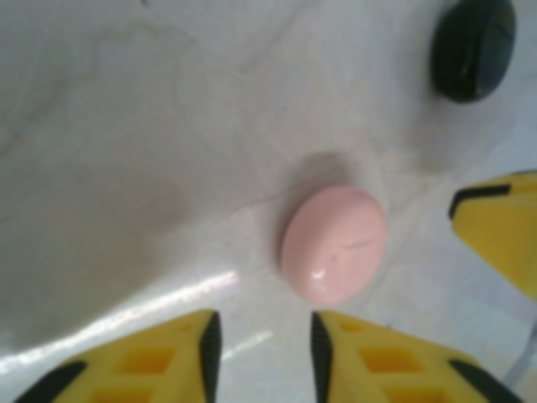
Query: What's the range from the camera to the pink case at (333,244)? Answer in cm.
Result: 12 cm
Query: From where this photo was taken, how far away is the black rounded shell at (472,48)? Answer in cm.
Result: 14 cm
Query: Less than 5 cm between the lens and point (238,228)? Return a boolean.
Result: False
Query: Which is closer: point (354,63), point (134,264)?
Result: Point (134,264)
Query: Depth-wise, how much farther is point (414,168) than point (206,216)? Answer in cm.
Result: 7 cm
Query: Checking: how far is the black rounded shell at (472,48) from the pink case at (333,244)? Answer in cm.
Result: 11 cm
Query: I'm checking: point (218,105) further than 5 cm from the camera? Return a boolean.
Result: True
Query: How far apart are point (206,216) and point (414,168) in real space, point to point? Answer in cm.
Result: 12 cm
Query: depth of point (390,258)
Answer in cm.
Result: 19 cm
